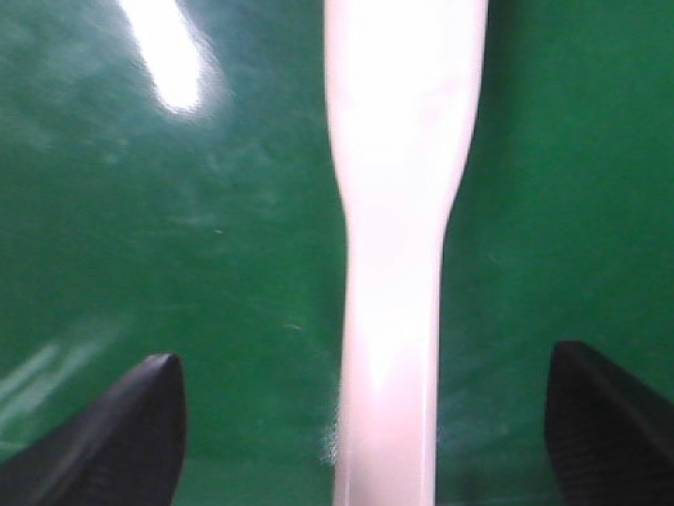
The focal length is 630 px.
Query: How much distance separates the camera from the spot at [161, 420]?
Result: 10.6 cm
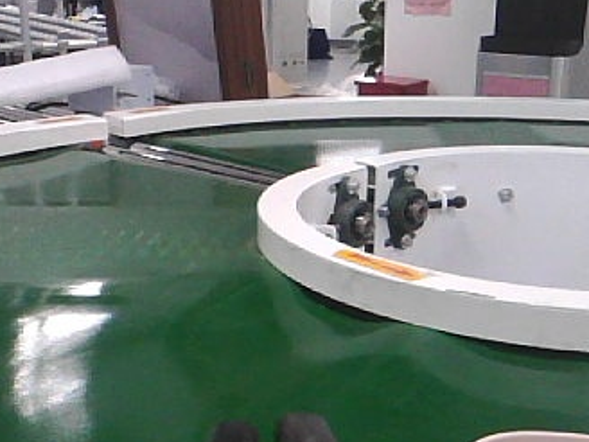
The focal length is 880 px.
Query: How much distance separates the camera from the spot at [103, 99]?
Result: 188.1 cm
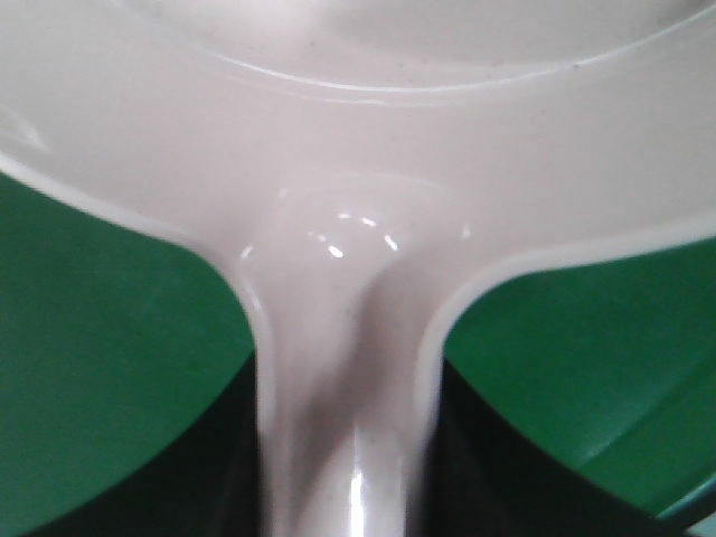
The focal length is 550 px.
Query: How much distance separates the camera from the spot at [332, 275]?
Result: 10.3 cm
